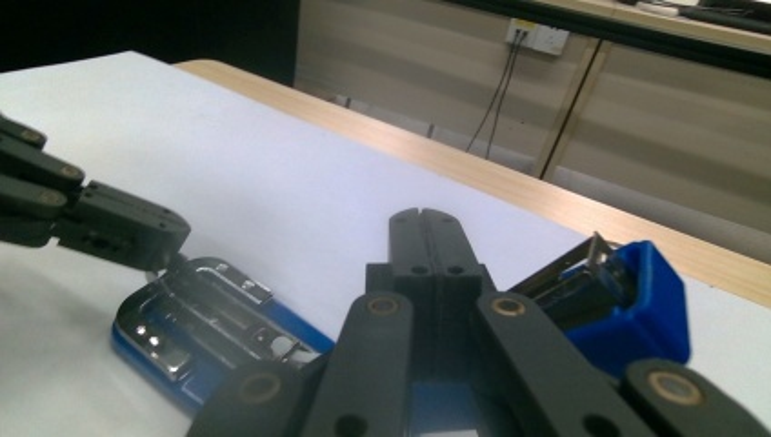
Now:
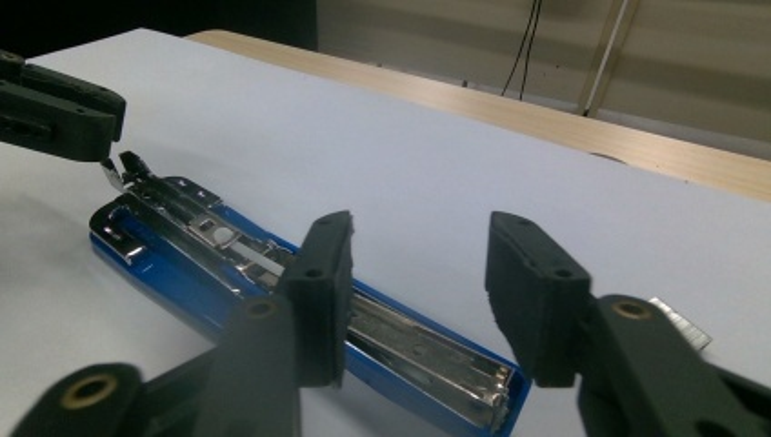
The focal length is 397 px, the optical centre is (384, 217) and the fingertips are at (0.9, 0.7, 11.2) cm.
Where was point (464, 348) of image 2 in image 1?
out of view
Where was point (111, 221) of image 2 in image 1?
[142, 315]
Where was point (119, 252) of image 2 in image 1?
[158, 363]
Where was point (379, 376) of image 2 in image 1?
out of view
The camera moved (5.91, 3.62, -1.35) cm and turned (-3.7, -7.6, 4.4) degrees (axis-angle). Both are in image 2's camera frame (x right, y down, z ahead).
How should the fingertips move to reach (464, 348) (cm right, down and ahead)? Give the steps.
In image 1: out of view, so can't triangulate
Depth ≈ 11.8 cm
Right of the camera = (x - centre x) · depth / focal length = (464 - 384) · 11.8 / 397 = 2.4 cm
Down from the camera = (y - centre y) · depth / focal length = (348 - 217) · 11.8 / 397 = 3.9 cm
Offset = (right, down, depth) - fingertips = (2.4, 3.9, 11.8) - (0.9, 0.7, 11.2) = (1.5, 3.2, 0.6) cm
Between the fingers? no
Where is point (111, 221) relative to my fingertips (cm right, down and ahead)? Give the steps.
In image 1: (142, 315)
Lens distortion: small
Corrected for the turn = (142, 315) rotated by (3.7, 7.6, -4.4) degrees = (218, 298)
Parallax in x = 218 - 111 = 107 px
Pixels from centre = 218 - 384 = -166 px
Depth = (focal length · move right - pixels from centre · move ahead) / parallax = (397 · 5.91 - (-166) · (-1.35)) / 107 = (2346.27 - 224.1) / 107 = 2122.17 / 107 = 19.8 cm
Right of the camera = (x - centre x) · depth / focal length = (111 - 384) · 19.8 / 397 = -13.6 cm
Down from the camera = (y - centre y) · depth / focal length = (221 - 217) · 19.8 / 397 = 0.2 cm
Offset = (right, down, depth) - fingertips = (-13.6, 0.2, 19.8) - (0.9, 0.7, 11.2) = (-14.5, -0.5, 8.6) cm
Between the fingers? no
